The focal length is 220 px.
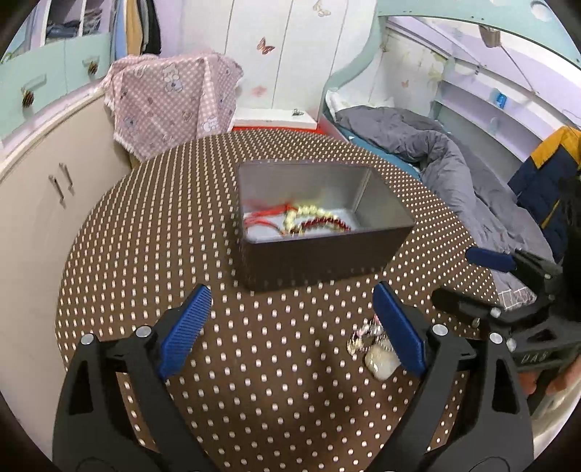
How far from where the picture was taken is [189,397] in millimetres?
107

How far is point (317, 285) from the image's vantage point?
191 millimetres

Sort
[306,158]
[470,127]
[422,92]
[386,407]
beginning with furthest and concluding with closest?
1. [422,92]
2. [470,127]
3. [306,158]
4. [386,407]

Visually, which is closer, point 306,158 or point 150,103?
point 306,158

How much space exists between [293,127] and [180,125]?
77.5cm

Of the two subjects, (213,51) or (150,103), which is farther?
(213,51)

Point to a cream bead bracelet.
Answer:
(301,214)

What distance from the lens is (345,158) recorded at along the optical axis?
373 millimetres

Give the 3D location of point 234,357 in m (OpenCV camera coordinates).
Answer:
(-0.041, 0.094, 0.137)

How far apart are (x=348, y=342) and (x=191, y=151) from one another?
1.113 feet

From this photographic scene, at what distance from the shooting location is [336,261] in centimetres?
17.2

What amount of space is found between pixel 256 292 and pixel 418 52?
7.083ft

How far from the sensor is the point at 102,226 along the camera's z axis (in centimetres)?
19.0

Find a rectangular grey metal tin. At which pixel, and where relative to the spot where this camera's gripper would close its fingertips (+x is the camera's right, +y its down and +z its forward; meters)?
[320, 251], offset (0.020, -0.017, 0.025)

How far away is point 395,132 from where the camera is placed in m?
1.143

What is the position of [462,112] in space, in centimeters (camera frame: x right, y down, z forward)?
(146.0, -96.6, 131.8)

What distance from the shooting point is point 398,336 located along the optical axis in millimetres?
78

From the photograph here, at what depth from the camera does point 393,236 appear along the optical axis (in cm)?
16.8

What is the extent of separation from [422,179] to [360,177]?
0.961 meters
